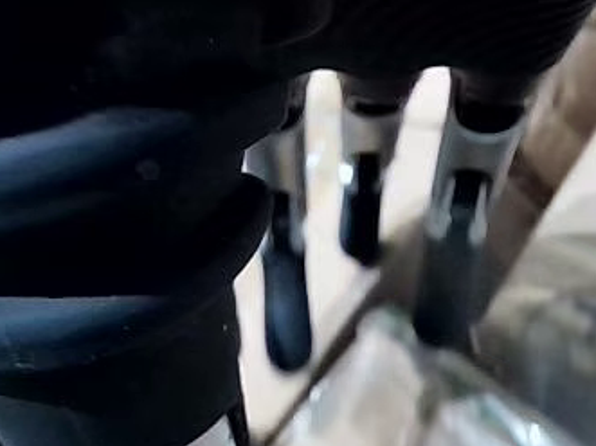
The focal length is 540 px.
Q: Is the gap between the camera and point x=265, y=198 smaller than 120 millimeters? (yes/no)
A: yes
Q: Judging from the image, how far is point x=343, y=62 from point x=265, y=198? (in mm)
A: 29 millimeters
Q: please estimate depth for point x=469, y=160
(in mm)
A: 130 millimeters
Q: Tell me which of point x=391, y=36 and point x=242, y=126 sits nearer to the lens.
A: point x=242, y=126
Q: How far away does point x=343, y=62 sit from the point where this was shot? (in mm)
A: 89 millimeters
